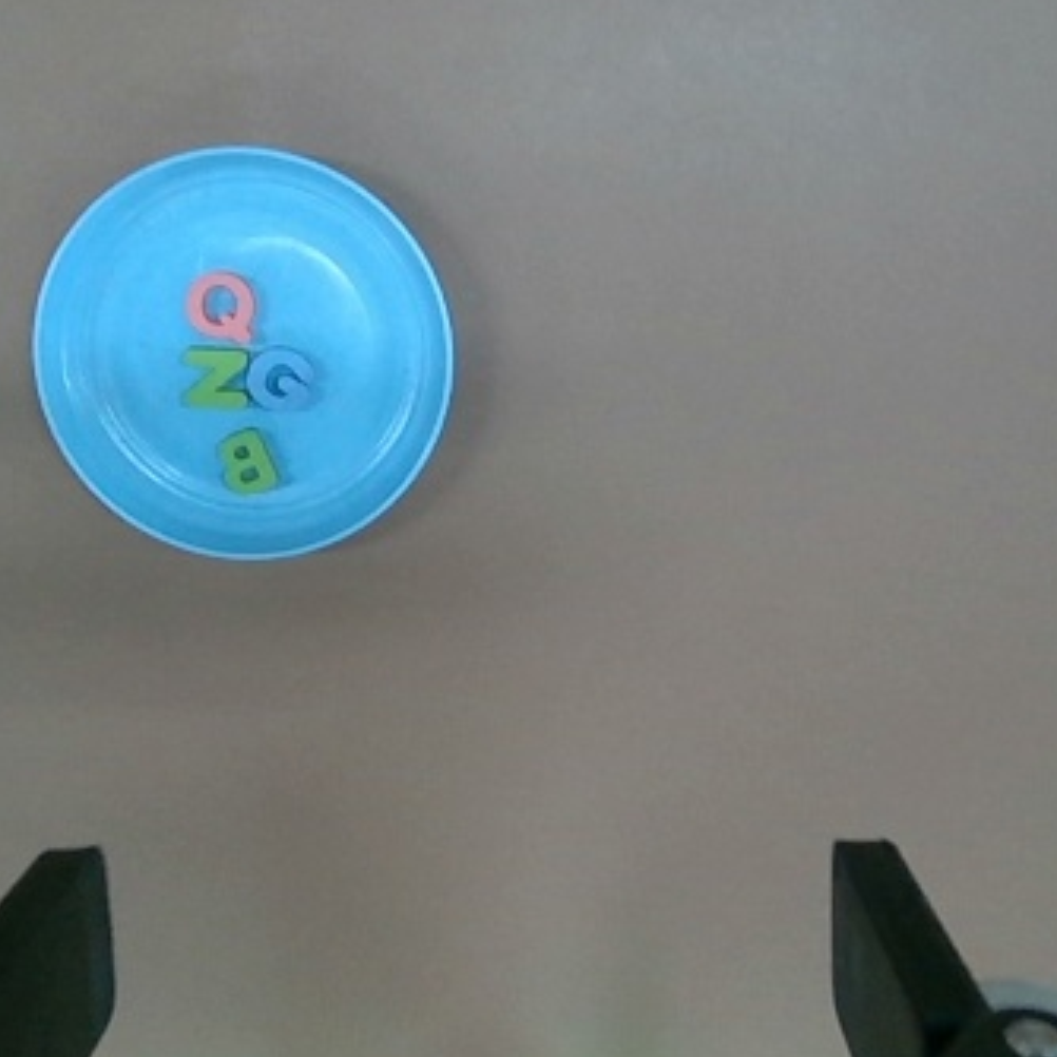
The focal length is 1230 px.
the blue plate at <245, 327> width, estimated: 20 cm.
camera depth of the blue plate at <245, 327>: 59 cm.
